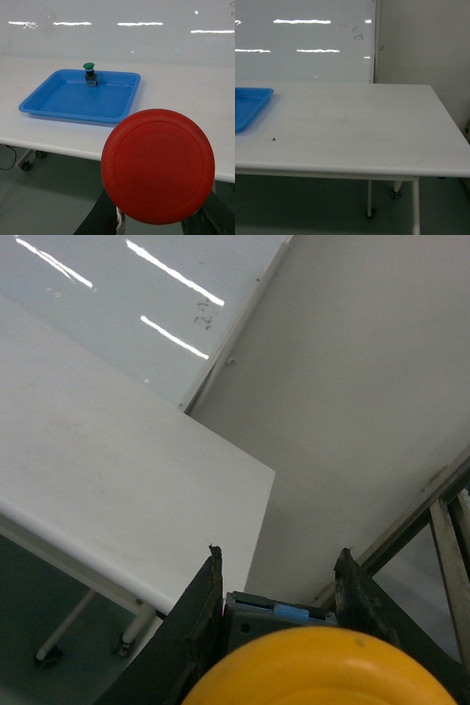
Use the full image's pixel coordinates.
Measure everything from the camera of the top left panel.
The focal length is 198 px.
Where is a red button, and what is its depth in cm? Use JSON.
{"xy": [157, 167], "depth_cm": 6.3}
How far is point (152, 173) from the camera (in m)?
0.063
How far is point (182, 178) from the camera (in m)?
0.063
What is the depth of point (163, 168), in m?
0.063
